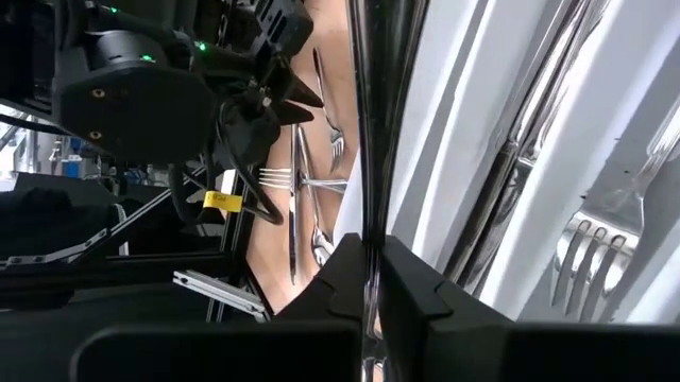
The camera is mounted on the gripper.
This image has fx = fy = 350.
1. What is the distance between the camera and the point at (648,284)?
The distance from the camera to the point at (648,284) is 5.5 inches.
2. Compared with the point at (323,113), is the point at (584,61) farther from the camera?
No.
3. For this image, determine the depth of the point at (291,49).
The point at (291,49) sits 10.6 inches from the camera.
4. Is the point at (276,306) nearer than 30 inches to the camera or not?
Yes.
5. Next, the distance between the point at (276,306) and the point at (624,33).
The vector from the point at (276,306) to the point at (624,33) has a length of 18.2 inches.
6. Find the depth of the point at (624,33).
The z-distance from the camera to the point at (624,33) is 5.9 inches.
